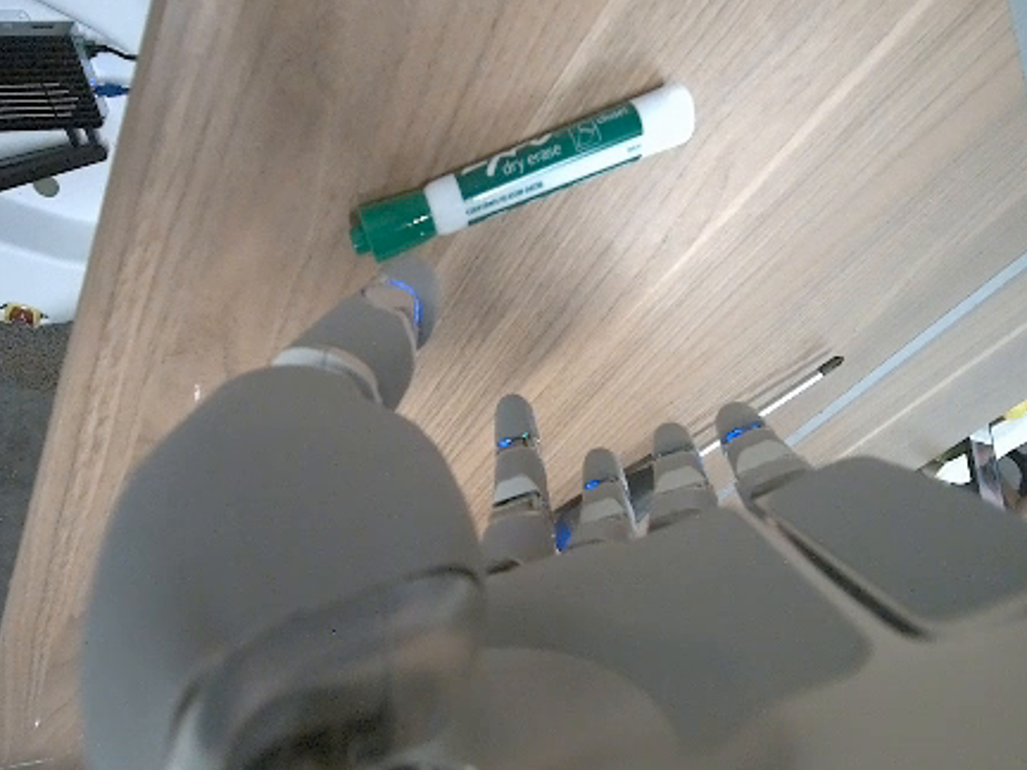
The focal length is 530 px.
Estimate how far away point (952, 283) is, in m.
0.324
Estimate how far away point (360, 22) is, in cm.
14.7
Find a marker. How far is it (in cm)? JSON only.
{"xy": [521, 172], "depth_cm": 17.4}
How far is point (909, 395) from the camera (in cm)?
42.0
